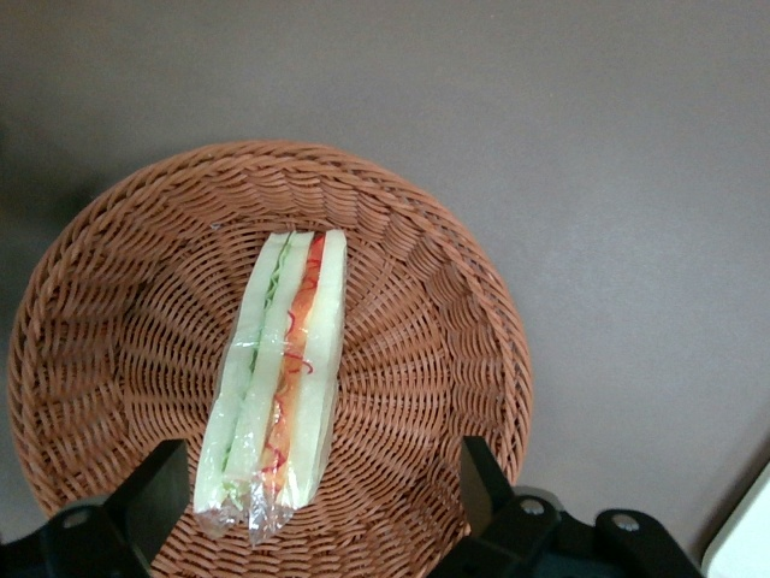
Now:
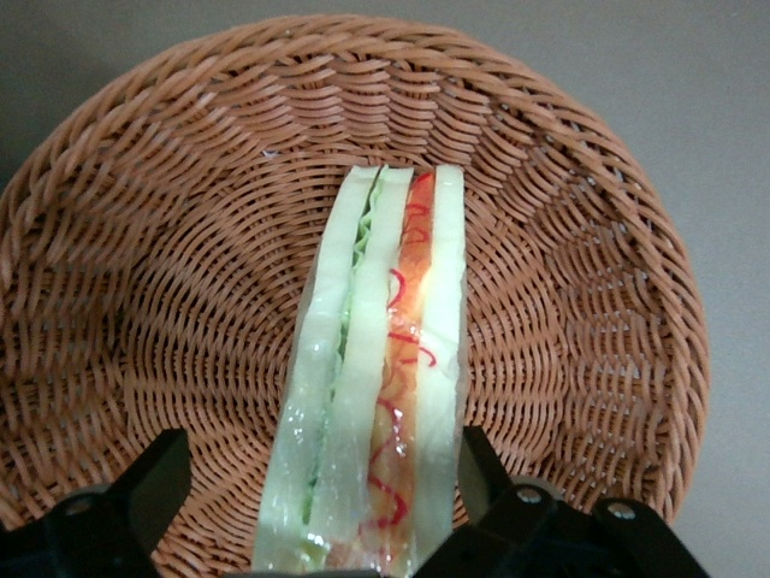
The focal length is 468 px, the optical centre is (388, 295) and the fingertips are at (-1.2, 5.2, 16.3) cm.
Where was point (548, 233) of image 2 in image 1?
[419, 268]
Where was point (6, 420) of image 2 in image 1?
[42, 429]
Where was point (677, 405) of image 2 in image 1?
[508, 389]
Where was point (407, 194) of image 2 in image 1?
[307, 252]
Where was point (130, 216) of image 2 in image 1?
[118, 279]
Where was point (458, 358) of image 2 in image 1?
[328, 368]
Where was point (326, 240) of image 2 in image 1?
[247, 291]
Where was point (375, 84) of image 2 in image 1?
[277, 181]
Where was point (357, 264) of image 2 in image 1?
[267, 307]
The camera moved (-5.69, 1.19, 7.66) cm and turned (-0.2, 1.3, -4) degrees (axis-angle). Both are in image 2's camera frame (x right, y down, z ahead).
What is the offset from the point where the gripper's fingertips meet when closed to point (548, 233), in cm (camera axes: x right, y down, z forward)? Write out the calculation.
Same point in image 1: (419, 268)
Lens distortion: small
Corrected for the turn = (419, 268) rotated by (0.2, -1.3, 4) degrees = (410, 268)
Disparity in x = 410 - 548 = -138 px
Pixels from centre = 410 - 388 = 22 px
Depth = (focal length * move right - pixels from centre * move ahead) / disparity = (468 * (-5.69) - 22 * 7.66) / (-138) = (-2662.92 - 168.52) / (-138) = -2831.44 / (-138) = 20.5 cm
Right of the camera = (x - centre x) * depth / focal length = (548 - 388) * 20.5 / 468 = 7.0 cm
Down from the camera = (y - centre y) * depth / focal length = (233 - 295) * 20.5 / 468 = -2.7 cm
From the fingertips = (right, down, depth) - fingertips = (7.0, -2.7, 20.5) - (-1.2, 5.2, 16.3) = (8.2, -7.9, 4.2) cm
Between the fingers? no
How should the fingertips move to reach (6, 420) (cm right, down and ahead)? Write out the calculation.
Same point in image 1: (42, 429)
Lens distortion: small, but the shift is too small to rely on once the turn is undone
Depth ~ 17.6 cm
Right of the camera ~ -14.5 cm
Down from the camera ~ 4.8 cm
From the fingertips = (right, down, depth) - fingertips = (-14.5, 4.8, 17.6) - (-1.2, 5.2, 16.3) = (-13.3, -0.4, 1.3) cm
Between the fingers? no
